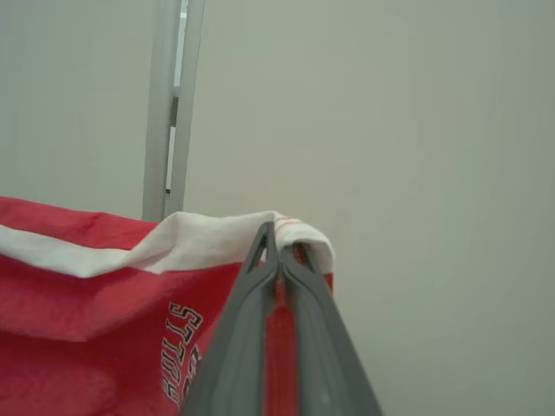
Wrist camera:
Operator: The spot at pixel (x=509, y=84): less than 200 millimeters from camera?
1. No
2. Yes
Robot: 1
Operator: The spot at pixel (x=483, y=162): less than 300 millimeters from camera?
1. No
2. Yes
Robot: 1
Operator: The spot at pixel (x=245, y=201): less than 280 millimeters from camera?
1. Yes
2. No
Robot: 2
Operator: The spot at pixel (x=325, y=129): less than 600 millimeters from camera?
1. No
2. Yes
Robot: 2
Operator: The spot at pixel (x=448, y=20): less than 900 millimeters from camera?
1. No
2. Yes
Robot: 2
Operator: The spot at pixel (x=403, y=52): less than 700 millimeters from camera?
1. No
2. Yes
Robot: 2
